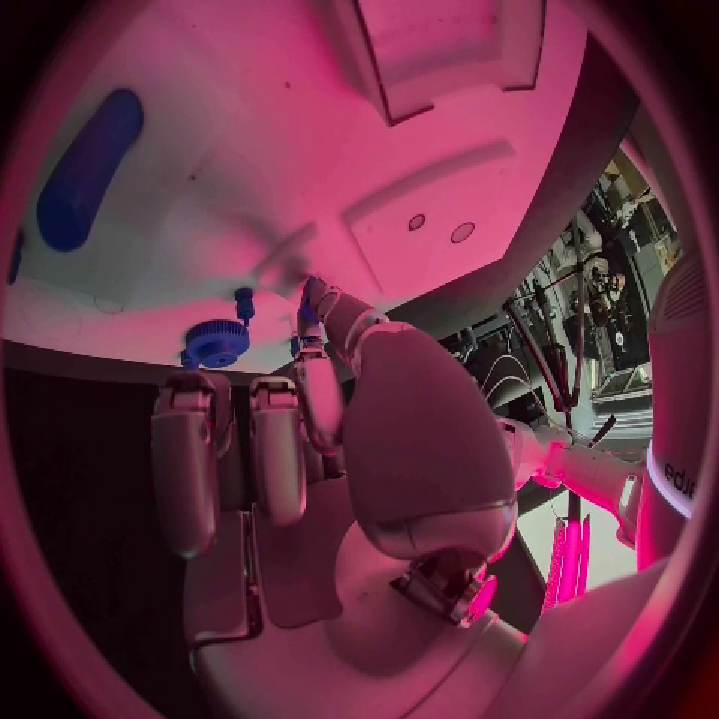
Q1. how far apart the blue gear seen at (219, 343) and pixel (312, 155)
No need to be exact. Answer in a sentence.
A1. The blue gear seen at (219, 343) and pixel (312, 155) are 14 cm apart.

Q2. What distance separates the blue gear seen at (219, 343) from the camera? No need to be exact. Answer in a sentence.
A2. The blue gear seen at (219, 343) sits 15 cm from the camera.

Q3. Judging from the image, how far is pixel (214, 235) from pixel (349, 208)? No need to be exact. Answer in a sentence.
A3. From pixel (214, 235) to pixel (349, 208) it is 8 cm.

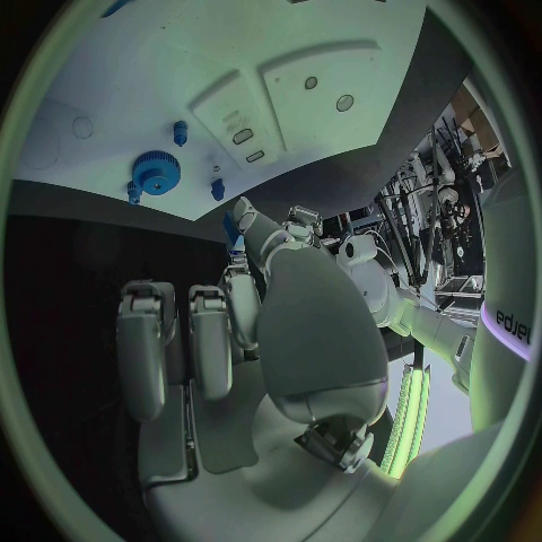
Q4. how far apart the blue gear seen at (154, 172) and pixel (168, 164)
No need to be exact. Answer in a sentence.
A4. The blue gear seen at (154, 172) and pixel (168, 164) are 2 cm apart.

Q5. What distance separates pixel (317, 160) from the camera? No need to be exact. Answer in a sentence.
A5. Pixel (317, 160) sits 23 cm from the camera.

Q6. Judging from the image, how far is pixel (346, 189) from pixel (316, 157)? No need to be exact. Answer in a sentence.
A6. From pixel (346, 189) to pixel (316, 157) it is 20 cm.

